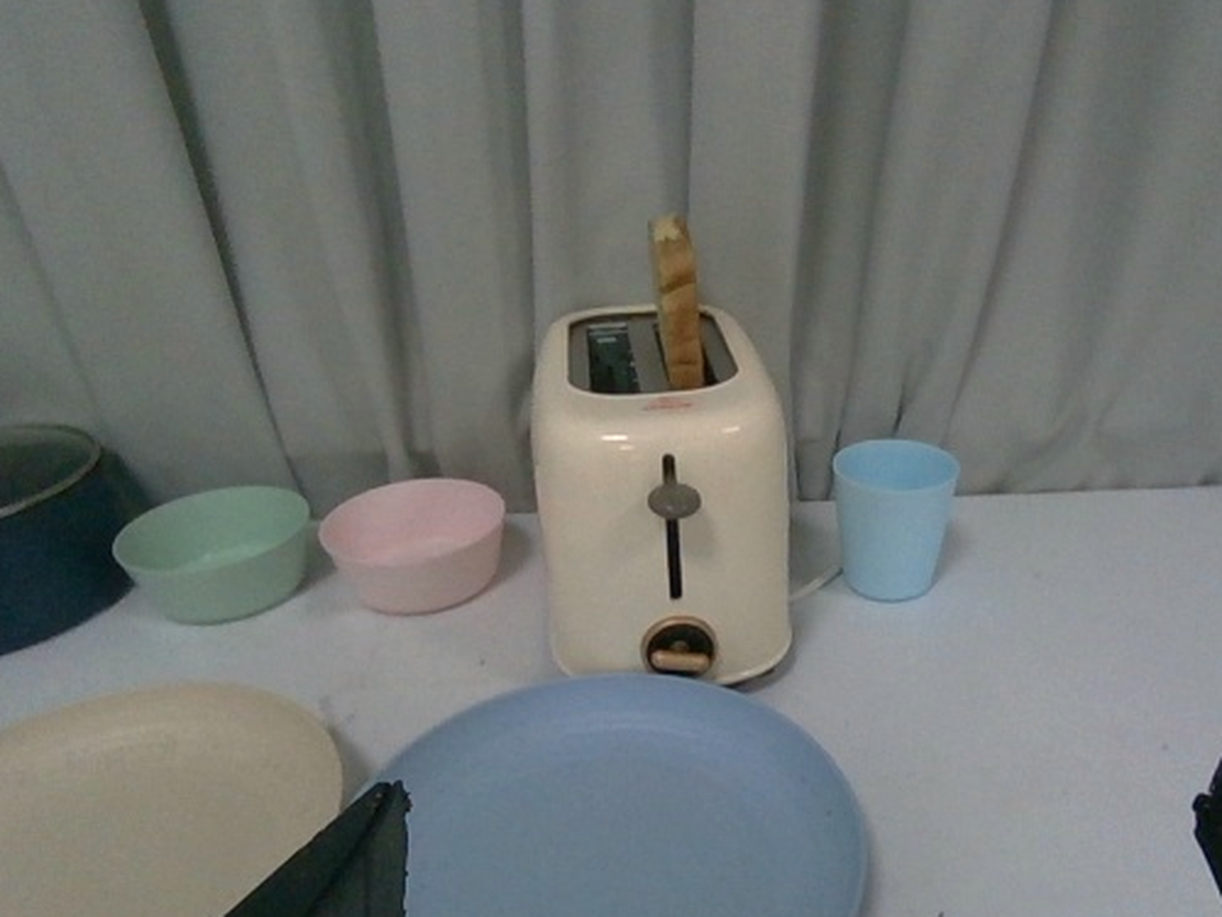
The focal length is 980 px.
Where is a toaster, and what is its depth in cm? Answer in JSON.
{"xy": [663, 485], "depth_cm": 45.7}
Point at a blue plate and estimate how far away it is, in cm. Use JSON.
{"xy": [634, 886], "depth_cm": 41.8}
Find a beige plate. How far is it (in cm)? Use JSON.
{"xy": [81, 839], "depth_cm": 45.0}
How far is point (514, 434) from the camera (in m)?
0.67
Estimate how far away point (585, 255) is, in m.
0.60
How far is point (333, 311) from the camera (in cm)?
62.6
